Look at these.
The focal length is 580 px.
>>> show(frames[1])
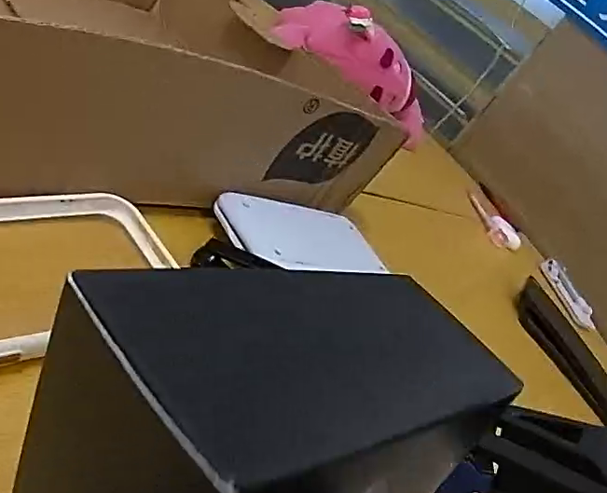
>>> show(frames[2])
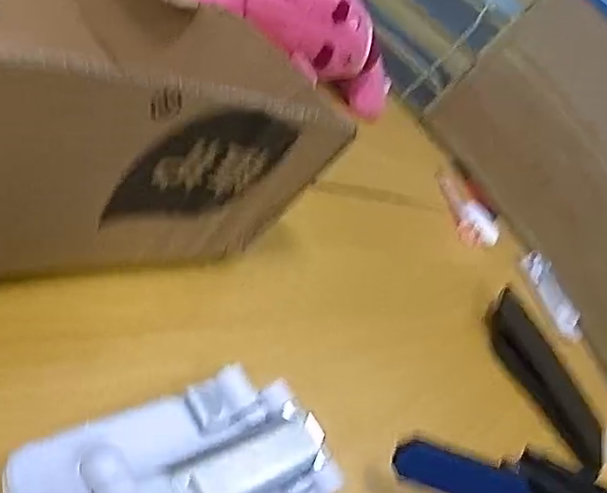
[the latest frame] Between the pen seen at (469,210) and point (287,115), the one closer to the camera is point (287,115).
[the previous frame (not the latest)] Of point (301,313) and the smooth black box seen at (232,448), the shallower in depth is the smooth black box seen at (232,448).
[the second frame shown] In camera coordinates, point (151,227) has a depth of 19.9 centimeters.
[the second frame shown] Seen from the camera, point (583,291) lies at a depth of 69.6 centimeters.
